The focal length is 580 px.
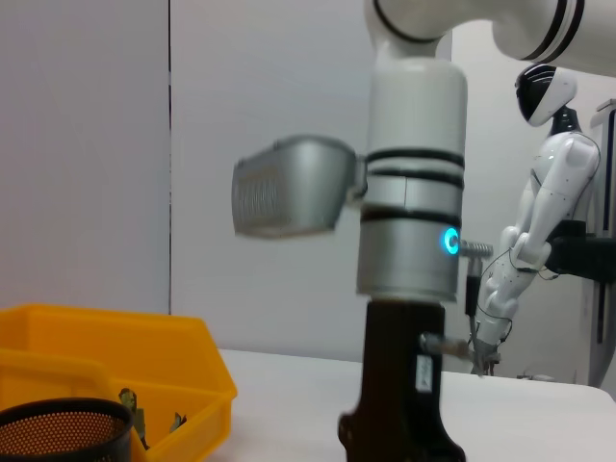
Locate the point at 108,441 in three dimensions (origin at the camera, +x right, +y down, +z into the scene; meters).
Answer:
(-0.097, 0.104, 0.296)

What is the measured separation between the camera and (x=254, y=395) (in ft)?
2.171

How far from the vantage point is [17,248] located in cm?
58.9

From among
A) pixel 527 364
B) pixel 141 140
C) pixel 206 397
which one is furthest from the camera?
pixel 527 364

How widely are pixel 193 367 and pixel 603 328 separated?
1683 millimetres

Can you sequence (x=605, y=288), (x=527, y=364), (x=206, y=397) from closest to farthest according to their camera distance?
(x=206, y=397), (x=605, y=288), (x=527, y=364)

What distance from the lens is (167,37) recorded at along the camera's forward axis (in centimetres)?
83.8

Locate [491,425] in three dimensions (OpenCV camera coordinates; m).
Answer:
(0.187, 0.191, 0.584)

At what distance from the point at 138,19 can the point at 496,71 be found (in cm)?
189.9

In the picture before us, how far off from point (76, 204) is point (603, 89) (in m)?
2.208

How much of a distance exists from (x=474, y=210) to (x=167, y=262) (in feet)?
5.848

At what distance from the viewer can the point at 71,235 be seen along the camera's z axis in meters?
0.669

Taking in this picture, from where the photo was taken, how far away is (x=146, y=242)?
2.696 feet

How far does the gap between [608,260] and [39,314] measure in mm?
1697

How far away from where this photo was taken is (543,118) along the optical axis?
1.928m

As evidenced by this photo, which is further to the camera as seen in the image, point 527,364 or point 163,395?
point 527,364

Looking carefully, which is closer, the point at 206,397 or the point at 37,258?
the point at 206,397

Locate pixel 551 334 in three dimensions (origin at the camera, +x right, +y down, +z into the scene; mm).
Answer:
(1013, 413, 2403)

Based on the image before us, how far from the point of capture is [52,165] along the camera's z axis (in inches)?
24.97

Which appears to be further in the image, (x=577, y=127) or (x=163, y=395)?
(x=577, y=127)

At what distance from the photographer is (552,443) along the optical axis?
548mm

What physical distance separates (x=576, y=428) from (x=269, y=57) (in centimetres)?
58.4

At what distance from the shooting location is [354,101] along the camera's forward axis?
79.0cm
